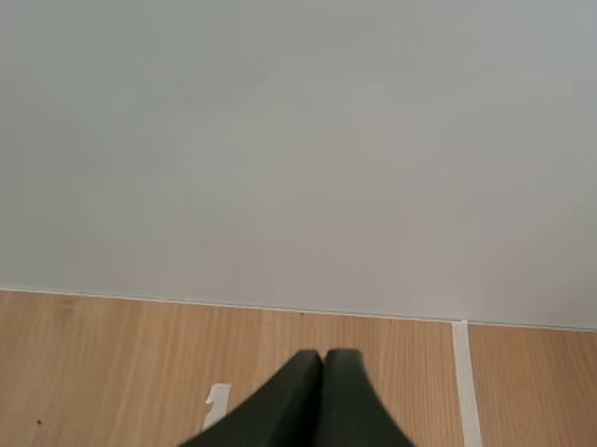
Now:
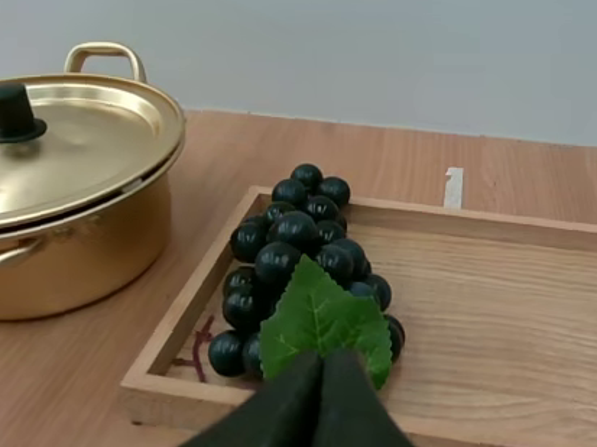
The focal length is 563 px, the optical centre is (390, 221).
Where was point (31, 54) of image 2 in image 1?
out of view
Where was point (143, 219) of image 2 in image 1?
out of view
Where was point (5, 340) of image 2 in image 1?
out of view
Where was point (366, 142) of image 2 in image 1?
[113, 337]
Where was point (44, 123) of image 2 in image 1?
out of view
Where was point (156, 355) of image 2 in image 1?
out of view
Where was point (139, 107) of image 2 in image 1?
out of view
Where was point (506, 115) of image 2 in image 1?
[290, 290]
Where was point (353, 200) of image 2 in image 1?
out of view
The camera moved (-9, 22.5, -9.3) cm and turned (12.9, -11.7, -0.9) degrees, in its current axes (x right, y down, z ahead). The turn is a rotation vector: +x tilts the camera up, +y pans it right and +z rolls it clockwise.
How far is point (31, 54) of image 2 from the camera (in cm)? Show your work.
Same point in image 1: out of view, so can't triangulate
Depth by eye ≈ 50.2 cm
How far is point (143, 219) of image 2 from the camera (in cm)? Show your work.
Same point in image 1: out of view, so can't triangulate
Depth by eye ≈ 30.1 cm
